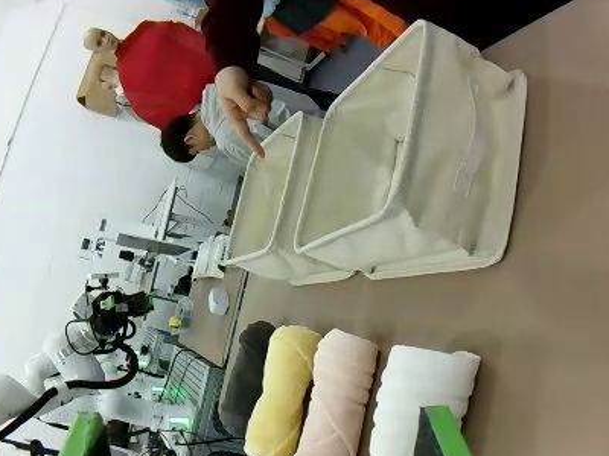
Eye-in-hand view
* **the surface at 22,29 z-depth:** 479.9 cm
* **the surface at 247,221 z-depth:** 102.1 cm
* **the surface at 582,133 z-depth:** 45.4 cm
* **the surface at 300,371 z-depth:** 79.1 cm
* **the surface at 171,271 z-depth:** 348.2 cm
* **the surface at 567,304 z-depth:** 41.8 cm
